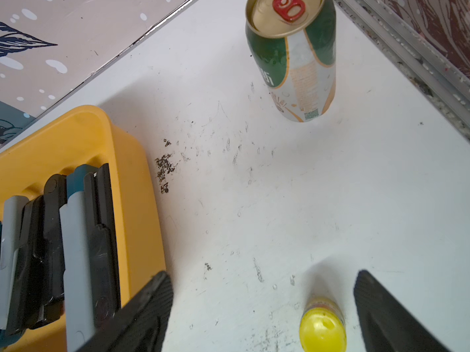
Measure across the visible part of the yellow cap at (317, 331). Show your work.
Real span ≈ 3.2 cm
Opposite edges: (299, 331), (345, 331)
Apparent span = 345 - 299 = 46 px
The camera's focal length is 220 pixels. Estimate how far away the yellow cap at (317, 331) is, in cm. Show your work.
Distance = focal length · real span / apparent span = 220 · 3.2 / 46 = 15.3 cm
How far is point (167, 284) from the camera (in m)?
0.092
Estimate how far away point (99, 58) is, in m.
0.393
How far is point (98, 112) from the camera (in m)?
0.233
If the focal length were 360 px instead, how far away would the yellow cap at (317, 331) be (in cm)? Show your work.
Distance = focal length · real span / apparent span = 360 · 3.2 / 46 = 25.0 cm
